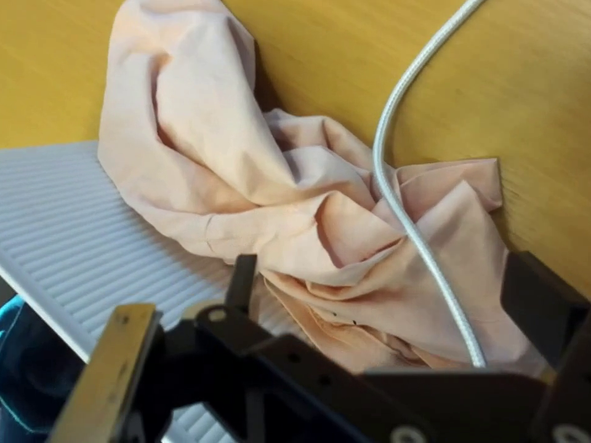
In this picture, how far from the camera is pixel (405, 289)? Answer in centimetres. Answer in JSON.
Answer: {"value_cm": 24.4}
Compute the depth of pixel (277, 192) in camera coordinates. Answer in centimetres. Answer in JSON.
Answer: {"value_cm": 23.8}
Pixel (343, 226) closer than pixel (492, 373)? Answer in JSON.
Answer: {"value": false}
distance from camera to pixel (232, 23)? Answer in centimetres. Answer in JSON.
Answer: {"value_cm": 26.2}
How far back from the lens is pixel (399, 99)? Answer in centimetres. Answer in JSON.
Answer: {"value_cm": 24.9}
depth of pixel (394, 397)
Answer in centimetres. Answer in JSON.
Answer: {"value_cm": 8.5}
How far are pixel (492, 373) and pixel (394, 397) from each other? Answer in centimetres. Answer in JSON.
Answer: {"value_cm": 2.6}
